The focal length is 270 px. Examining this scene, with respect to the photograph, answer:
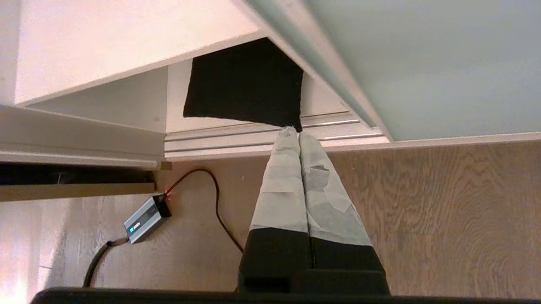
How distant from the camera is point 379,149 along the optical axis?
0.791 meters

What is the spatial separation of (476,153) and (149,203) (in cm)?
114.9

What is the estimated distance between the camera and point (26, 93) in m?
0.627

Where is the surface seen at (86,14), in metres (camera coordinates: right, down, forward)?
(-0.374, -0.280, 0.536)

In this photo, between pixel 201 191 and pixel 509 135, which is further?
pixel 201 191

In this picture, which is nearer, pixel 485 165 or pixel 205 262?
pixel 485 165

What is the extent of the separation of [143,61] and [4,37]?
502mm

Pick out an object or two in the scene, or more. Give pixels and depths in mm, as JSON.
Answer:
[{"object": "cushion", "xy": [245, 84], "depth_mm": 838}]

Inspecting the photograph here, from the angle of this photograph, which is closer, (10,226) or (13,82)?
(13,82)

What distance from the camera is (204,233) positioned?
3.453 ft

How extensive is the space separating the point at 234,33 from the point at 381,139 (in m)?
0.513

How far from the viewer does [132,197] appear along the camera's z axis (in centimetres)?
125.9

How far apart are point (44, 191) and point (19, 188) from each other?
2.28 inches

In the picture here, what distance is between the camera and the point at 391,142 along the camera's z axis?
714 mm

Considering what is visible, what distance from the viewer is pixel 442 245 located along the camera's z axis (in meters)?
0.705

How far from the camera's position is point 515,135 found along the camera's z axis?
59.7 cm

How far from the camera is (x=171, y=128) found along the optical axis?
3.507 feet

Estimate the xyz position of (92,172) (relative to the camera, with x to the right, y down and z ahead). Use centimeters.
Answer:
(-69.3, 7.2, 103.1)
